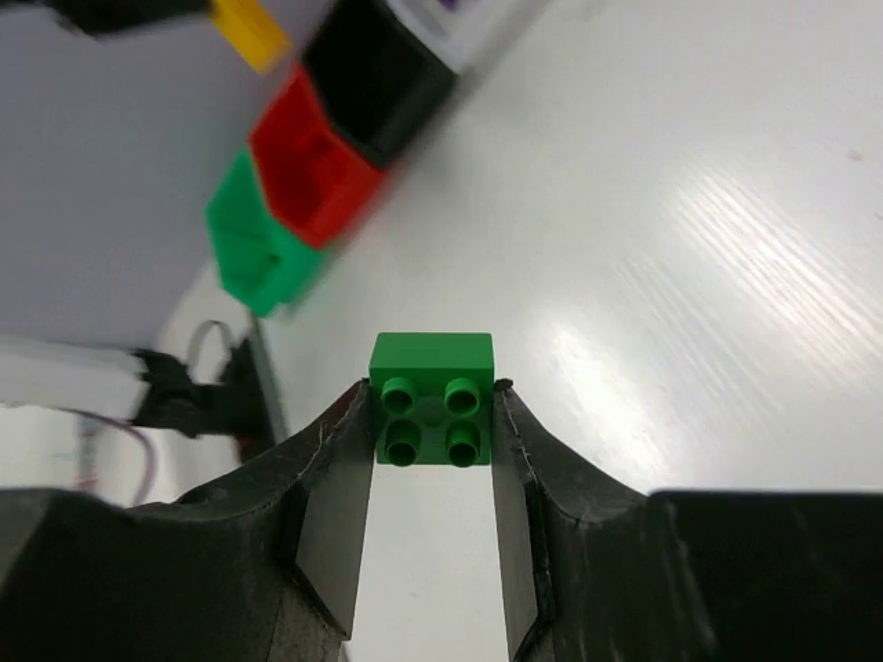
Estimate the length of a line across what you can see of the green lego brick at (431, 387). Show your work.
True size ≈ 3.5 cm
Opposite edges: (430, 463), (432, 333)
Apparent size = √((432 − 430)² + (463 − 333)²) = 130 px
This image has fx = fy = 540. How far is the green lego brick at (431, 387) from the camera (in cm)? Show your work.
Distance from the camera = focal length × true size ÷ apparent size = 540 × 3.5 ÷ 130 = 14.5 cm
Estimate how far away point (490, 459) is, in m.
0.14
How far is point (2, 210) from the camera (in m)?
0.67
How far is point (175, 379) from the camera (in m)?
0.59
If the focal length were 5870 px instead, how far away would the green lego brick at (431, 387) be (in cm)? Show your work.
Distance from the camera = focal length × true size ÷ apparent size = 5870 × 3.5 ÷ 130 = 158.0 cm
